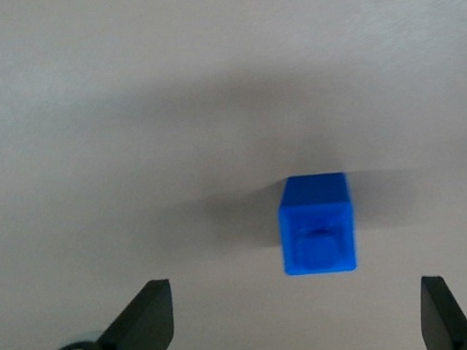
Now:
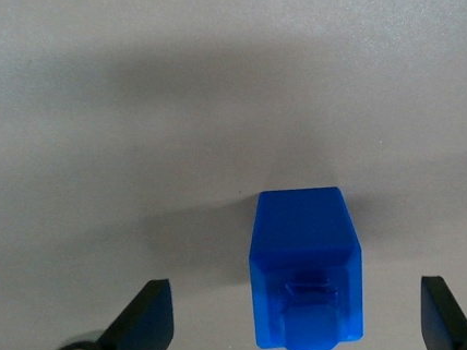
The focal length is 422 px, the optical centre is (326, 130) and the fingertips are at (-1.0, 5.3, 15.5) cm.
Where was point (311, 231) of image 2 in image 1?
[320, 196]
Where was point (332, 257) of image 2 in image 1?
[333, 211]
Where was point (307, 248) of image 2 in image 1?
[316, 205]
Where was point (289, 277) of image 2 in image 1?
[303, 224]
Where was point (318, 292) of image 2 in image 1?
[322, 233]
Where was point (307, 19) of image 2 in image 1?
[315, 53]
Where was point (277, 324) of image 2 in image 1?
[297, 255]
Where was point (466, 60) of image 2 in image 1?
[434, 76]
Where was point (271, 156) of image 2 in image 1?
[294, 151]
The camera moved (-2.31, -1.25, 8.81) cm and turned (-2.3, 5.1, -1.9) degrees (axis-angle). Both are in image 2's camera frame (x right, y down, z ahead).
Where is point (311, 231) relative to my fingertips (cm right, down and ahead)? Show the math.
Same point in image 1: (320, 196)
Lens distortion: small
With the camera's turn undone = (320, 196) rotated by (2.3, -5.1, 1.9) degrees = (281, 178)
Parallax in y = 178 - 231 = -53 px
Pixels from centre = 178 - 130 = 48 px
Depth = (focal length * move down - pixels from centre * move ahead) / parallax = (422 * (-1.25) - 48 * 8.81) / (-53) = (-527.5 - 422.88) / (-53) = -950.38 / (-53) = 17.9 cm
Right of the camera = (x - centre x) * depth / focal length = (311 - 326) * 17.9 / 422 = -0.6 cm
Down from the camera = (y - centre y) * depth / focal length = (231 - 130) * 17.9 / 422 = 4.3 cm
From the fingertips = (right, down, depth) - fingertips = (-0.6, 4.3, 17.9) - (-1.0, 5.3, 15.5) = (0.4, -1.0, 2.4) cm
Between the fingers? no
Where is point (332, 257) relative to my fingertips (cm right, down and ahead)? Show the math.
Same point in image 1: (333, 211)
Lens distortion: small
With the camera's turn undone = (333, 211) rotated by (2.3, -5.1, 1.9) degrees = (293, 193)
Parallax in y = 193 - 257 = -64 px
Pixels from centre = 193 - 130 = 63 px
Depth = (focal length * move down - pixels from centre * move ahead) / parallax = (422 * (-1.25) - 63 * 8.81) / (-64) = (-527.5 - 555.03) / (-64) = -1082.53 / (-64) = 16.9 cm
Right of the camera = (x - centre x) * depth / focal length = (332 - 326) * 16.9 / 422 = 0.2 cm
Down from the camera = (y - centre y) * depth / focal length = (257 - 130) * 16.9 / 422 = 5.1 cm
From the fingertips = (right, down, depth) - fingertips = (0.2, 5.1, 16.9) - (-1.0, 5.3, 15.5) = (1.2, -0.2, 1.4) cm
Between the fingers? maybe
